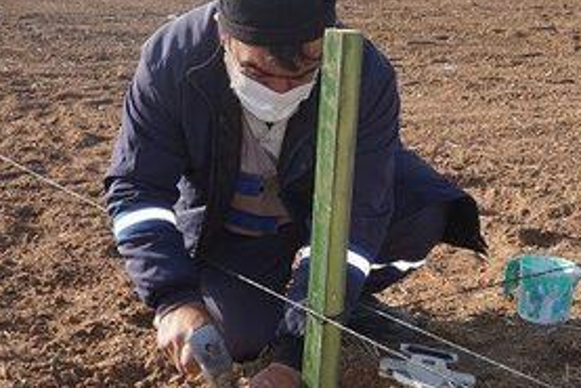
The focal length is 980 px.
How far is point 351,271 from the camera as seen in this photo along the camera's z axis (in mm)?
2591

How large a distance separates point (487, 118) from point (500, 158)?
3.10 feet

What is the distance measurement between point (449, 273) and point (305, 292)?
1.41 metres

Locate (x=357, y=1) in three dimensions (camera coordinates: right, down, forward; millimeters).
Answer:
(903, -2596, 13045)

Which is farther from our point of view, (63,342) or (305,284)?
(63,342)

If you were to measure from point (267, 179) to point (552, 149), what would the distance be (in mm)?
2924

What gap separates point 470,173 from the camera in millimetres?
5057

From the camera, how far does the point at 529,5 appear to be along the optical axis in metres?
12.3

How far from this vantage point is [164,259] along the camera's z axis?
2.56 metres

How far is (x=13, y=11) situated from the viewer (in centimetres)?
1193

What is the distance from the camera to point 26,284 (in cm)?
373

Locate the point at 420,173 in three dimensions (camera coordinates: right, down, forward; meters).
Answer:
(0.43, -0.07, 3.24)

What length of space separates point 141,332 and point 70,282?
22.6 inches

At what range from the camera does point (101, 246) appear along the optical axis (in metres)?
4.11

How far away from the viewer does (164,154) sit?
272cm

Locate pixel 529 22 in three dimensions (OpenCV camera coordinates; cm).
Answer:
(263, -189, 1065)

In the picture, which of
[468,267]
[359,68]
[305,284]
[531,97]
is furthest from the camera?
[531,97]

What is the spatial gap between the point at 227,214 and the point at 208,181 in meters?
0.18

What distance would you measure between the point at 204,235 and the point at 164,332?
0.52 m

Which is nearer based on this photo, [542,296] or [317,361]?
[317,361]

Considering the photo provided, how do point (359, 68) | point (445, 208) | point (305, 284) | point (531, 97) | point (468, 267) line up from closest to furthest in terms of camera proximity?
point (359, 68), point (305, 284), point (445, 208), point (468, 267), point (531, 97)

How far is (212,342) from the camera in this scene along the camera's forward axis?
2424mm

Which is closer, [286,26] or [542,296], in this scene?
[286,26]
